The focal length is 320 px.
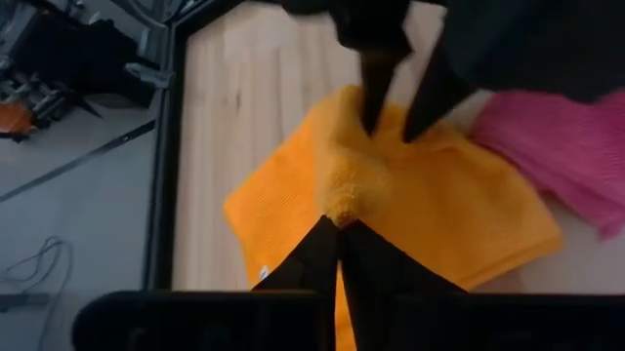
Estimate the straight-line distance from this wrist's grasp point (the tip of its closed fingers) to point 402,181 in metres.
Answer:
0.098

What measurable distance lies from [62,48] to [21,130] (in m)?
1.742

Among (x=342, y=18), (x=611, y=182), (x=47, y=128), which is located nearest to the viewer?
(x=342, y=18)

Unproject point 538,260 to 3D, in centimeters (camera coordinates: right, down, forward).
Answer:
(11.8, 4.3, 16.5)

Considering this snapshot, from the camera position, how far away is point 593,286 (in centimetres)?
15.2

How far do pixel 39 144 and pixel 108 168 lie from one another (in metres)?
1.239

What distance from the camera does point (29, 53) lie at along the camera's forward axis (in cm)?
152.7

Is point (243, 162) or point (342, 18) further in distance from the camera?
point (243, 162)

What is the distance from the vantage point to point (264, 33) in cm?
33.1

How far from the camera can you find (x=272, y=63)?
311mm

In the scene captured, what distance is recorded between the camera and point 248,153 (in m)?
0.292

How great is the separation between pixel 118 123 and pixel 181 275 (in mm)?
2265

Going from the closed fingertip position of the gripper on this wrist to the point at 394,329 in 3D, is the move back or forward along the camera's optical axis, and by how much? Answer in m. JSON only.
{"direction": "back", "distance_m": 0.052}

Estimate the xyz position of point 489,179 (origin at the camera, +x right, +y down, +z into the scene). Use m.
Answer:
(0.098, 0.001, 0.176)

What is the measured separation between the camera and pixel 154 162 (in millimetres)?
327

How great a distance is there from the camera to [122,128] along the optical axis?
6.856ft

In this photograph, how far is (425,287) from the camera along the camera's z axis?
0.060 meters

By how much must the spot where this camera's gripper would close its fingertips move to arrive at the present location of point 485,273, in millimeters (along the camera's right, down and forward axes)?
(80, 31, 56)

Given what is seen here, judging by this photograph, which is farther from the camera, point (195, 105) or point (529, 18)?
point (195, 105)

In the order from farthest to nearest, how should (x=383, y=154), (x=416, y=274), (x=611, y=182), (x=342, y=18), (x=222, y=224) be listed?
(x=222, y=224) > (x=383, y=154) > (x=611, y=182) > (x=342, y=18) > (x=416, y=274)

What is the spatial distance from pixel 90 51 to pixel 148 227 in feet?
6.388

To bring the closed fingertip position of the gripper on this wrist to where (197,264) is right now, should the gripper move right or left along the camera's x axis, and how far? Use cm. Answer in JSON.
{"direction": "left", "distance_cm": 11.5}

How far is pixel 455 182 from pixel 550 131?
54mm

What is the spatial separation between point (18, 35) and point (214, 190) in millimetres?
1928

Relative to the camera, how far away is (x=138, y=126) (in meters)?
2.003

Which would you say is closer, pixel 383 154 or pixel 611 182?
pixel 611 182

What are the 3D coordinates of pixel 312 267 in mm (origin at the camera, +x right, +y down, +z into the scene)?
(-1, 19, 68)
